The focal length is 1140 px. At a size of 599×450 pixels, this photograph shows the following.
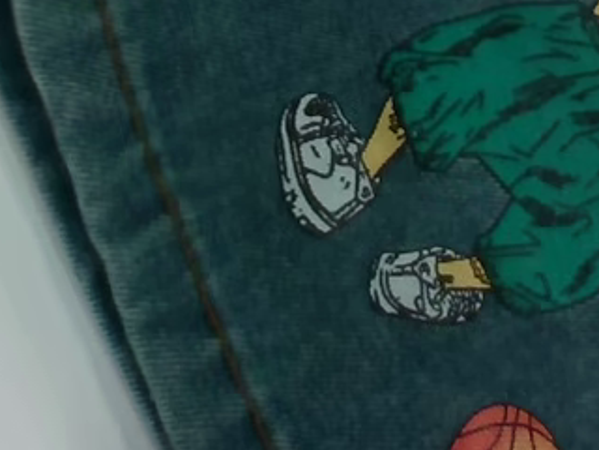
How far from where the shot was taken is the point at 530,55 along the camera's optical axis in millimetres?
247

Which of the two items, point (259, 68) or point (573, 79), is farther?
point (573, 79)

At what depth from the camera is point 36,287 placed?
0.642ft

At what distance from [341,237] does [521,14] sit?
6.6cm

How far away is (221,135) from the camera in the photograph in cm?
21.3

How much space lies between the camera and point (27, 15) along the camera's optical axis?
7.70 inches

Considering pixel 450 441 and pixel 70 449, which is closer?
pixel 70 449

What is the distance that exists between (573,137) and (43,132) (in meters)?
0.113

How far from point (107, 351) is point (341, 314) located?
46 mm

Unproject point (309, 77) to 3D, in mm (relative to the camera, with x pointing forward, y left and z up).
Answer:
(223, -2, 29)

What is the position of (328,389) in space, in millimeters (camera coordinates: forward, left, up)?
(216, -5, -31)

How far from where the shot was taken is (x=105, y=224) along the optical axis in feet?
0.662

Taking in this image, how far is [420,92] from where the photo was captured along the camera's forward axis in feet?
0.763

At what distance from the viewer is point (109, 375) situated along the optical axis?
200mm

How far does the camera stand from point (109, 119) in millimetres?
203

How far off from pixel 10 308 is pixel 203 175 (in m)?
0.043

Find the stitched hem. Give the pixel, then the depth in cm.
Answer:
[148, 222], 20.5 cm
